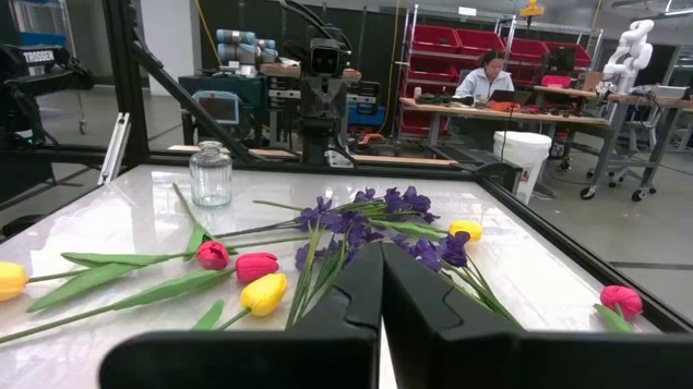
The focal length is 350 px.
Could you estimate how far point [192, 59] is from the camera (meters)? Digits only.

4.801

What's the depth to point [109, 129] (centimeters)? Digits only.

406.7

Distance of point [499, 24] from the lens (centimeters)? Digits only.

438.3

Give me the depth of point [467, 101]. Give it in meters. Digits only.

3.400

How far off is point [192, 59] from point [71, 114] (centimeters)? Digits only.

162.9

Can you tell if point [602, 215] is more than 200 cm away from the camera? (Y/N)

Y

